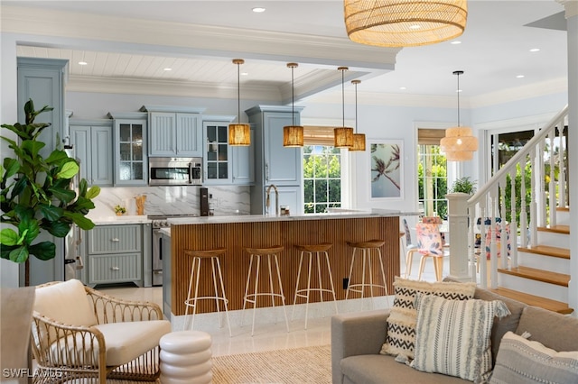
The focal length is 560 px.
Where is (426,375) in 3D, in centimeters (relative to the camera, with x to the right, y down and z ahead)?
(69, 91, 278)

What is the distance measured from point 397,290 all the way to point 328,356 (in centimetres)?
142

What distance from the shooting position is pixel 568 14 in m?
3.98

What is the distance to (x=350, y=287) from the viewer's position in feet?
19.5

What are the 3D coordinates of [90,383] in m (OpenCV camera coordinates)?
(-1.20, 1.16, 3.38)

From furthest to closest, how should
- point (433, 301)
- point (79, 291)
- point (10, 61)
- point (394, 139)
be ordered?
point (394, 139) → point (10, 61) → point (79, 291) → point (433, 301)

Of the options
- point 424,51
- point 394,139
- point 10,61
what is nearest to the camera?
point 10,61

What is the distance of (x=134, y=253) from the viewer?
741cm

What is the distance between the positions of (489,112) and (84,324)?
7.69 m

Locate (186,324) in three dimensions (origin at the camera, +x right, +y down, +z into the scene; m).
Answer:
(-0.96, 1.24, 5.23)

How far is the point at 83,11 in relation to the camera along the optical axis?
4758 mm

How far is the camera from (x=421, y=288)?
3184mm

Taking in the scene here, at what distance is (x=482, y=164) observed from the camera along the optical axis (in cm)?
957

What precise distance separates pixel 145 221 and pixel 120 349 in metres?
4.17

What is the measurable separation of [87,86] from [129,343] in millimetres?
5022

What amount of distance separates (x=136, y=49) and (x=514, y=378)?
4168 mm

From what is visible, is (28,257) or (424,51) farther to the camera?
(424,51)

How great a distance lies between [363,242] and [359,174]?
333cm

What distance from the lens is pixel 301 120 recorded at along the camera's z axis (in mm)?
8703

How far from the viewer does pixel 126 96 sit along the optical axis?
25.5 ft

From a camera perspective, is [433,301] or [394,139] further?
[394,139]

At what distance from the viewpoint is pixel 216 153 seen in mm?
8039

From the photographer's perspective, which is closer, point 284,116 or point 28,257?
point 28,257
